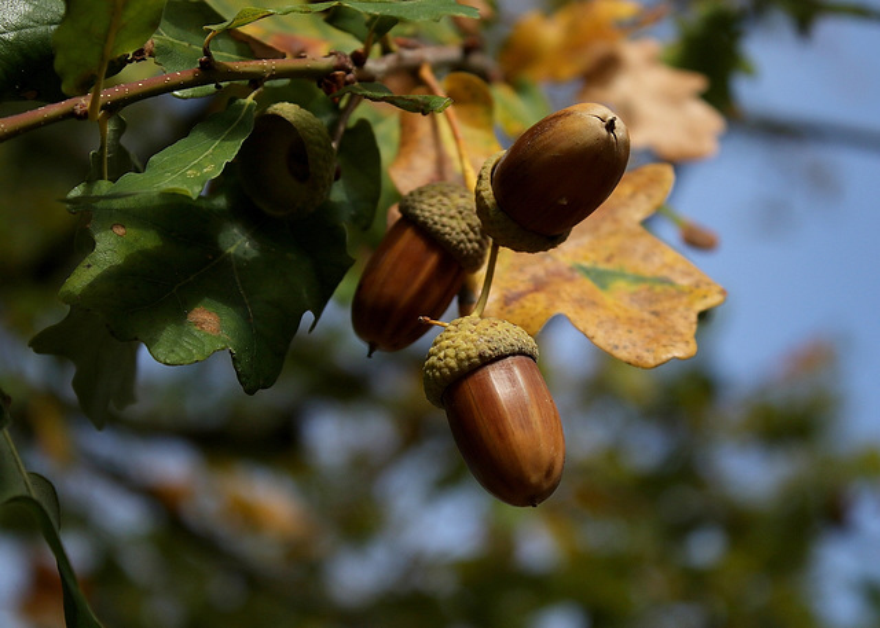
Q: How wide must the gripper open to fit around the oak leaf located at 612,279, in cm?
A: 3.7 centimeters
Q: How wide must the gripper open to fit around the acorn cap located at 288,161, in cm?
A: 1.7 centimeters
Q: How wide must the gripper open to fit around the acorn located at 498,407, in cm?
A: 1.5 centimeters
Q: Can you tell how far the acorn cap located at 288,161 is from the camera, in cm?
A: 19.3 centimeters
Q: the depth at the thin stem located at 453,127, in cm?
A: 22.4 centimeters
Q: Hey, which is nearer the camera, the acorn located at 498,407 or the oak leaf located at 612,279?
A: the acorn
